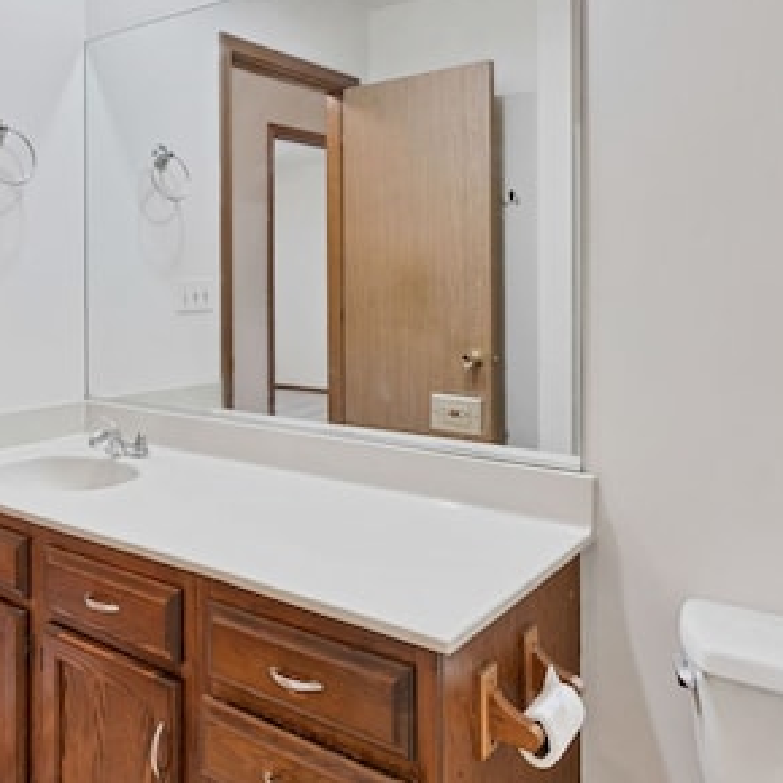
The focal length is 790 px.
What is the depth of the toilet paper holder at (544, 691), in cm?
116.8
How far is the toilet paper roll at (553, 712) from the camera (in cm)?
115.7
